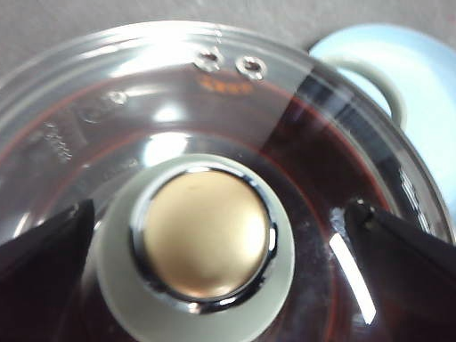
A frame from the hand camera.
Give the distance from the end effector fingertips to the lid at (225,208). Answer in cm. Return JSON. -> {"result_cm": 0.3}
